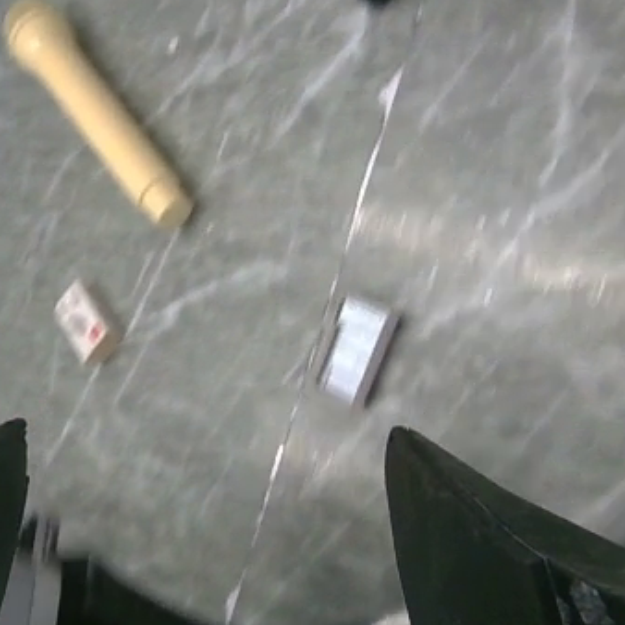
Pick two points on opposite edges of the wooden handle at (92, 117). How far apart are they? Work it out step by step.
Actual size: about 3.4 cm
Opposite edges: (77, 128), (118, 100)
Apparent size = sqrt((118 - 77)^2 + (128 - 100)^2) = 50 px
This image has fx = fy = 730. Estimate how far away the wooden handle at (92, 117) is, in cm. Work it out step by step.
Depth = focal length * actual size / apparent size = 730 * 3.4 / 50 = 49.6 cm
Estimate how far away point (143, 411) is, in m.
0.487
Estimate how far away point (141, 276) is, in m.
0.497
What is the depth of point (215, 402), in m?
0.447
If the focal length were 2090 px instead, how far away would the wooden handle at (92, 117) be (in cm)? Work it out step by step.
Depth = focal length * actual size / apparent size = 2090 * 3.4 / 50 = 142.1 cm
